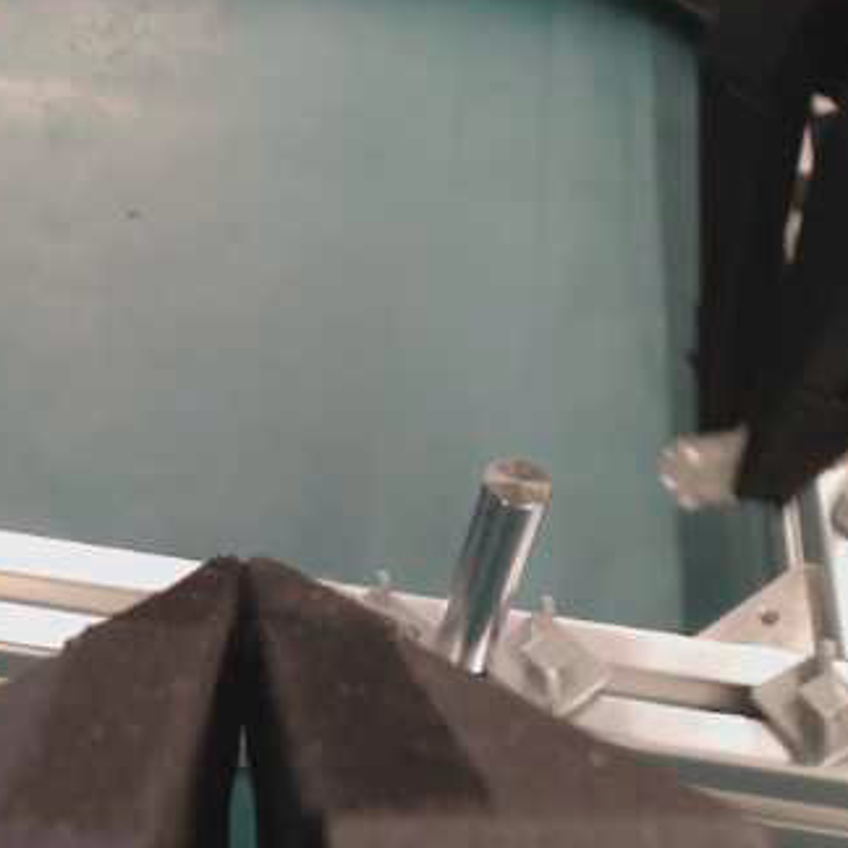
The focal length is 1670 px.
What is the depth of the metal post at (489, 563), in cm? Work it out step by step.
Actual size ≈ 1.2 cm
Edges: (461, 554), (521, 574)
Size in pixels = √((521 - 461)² + (574 - 554)²) = 63 px
Depth = focal length × actual size / size in pixels = 1670 × 1.2 / 63 = 31.8 cm
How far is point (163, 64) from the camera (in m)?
0.512
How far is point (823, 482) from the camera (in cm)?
37.8
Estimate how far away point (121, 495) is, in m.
0.394
